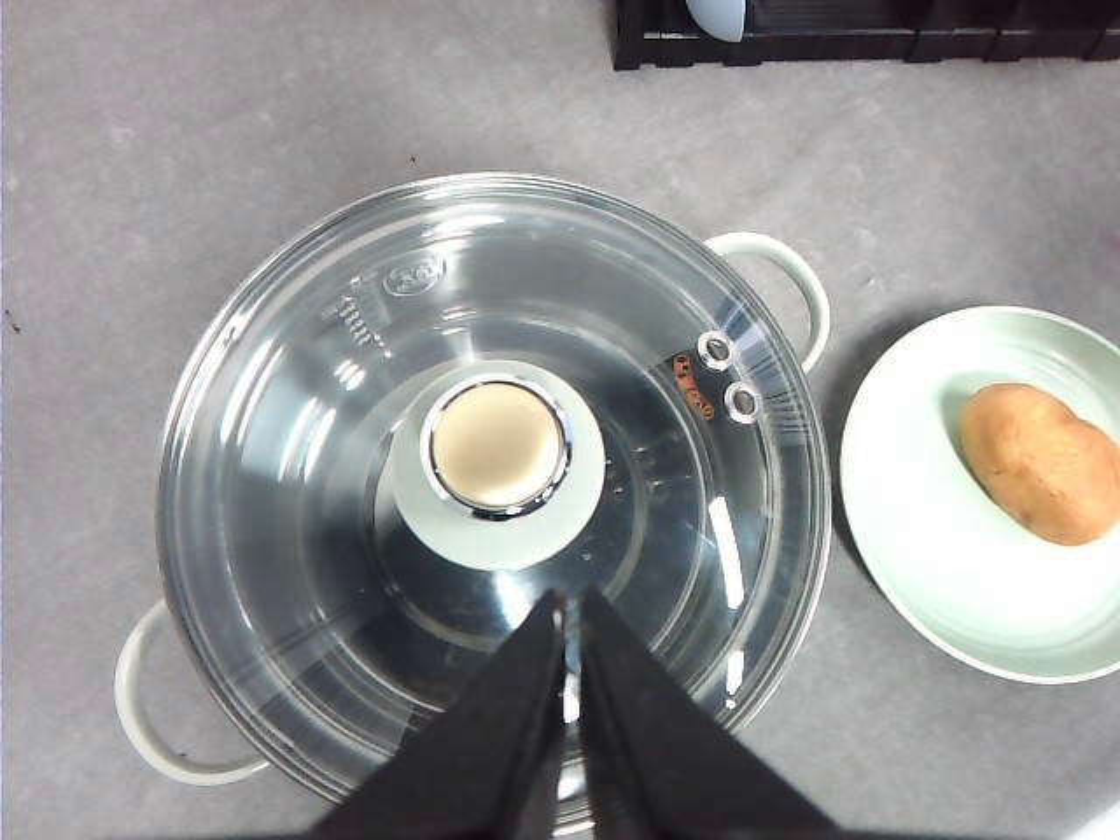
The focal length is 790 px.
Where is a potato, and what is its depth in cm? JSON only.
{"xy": [1043, 462], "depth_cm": 40.7}
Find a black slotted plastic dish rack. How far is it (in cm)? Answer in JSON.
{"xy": [783, 30], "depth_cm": 49.2}
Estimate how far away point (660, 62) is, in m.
0.503
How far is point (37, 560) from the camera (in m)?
0.412
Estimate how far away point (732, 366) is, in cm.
32.0
